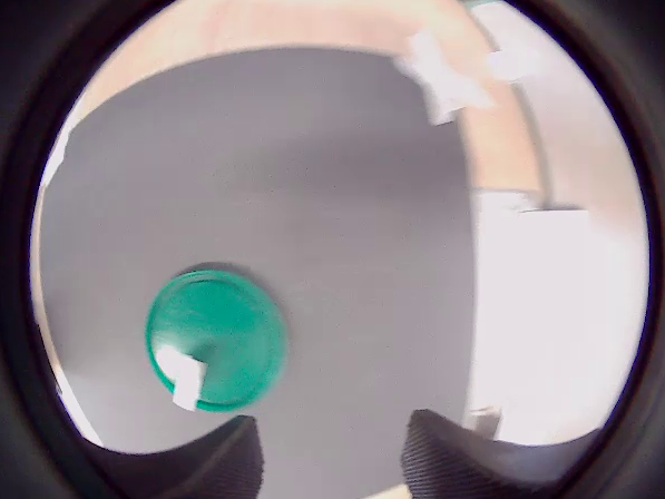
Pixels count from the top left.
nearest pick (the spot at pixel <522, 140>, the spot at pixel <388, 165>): the spot at pixel <388, 165>
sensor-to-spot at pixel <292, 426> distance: 18.0 cm
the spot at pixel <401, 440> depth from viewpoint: 21.3 cm
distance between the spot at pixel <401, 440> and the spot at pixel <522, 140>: 33.3 cm
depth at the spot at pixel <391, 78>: 19.7 cm
